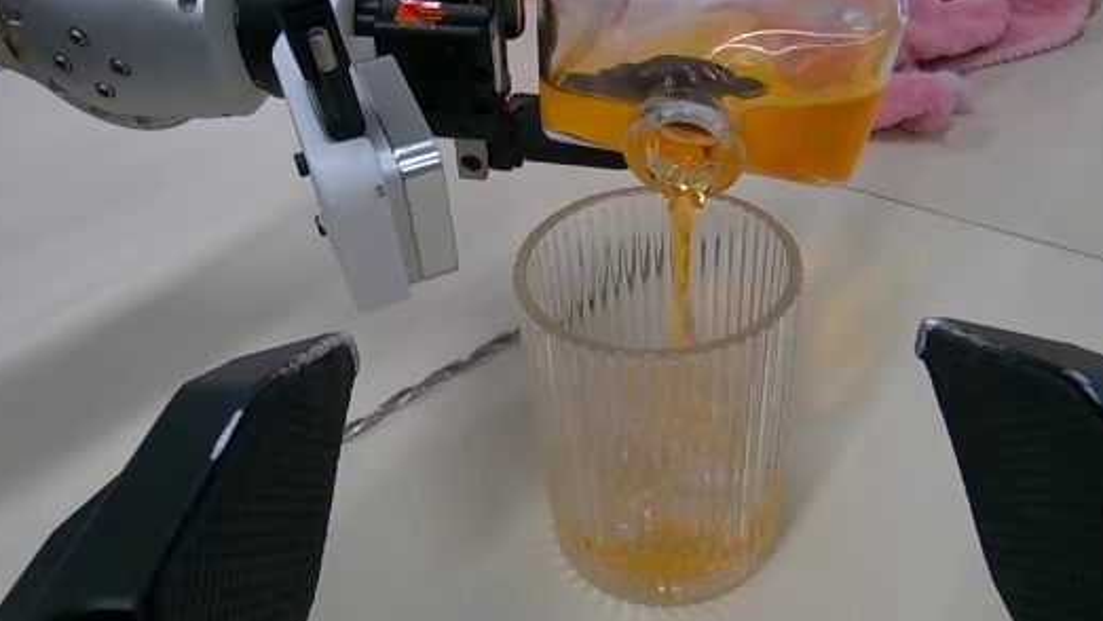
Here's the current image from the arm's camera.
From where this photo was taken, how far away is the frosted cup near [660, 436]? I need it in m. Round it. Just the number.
0.19
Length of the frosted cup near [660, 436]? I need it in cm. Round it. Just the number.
11
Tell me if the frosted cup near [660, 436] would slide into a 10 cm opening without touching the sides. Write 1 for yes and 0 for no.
1
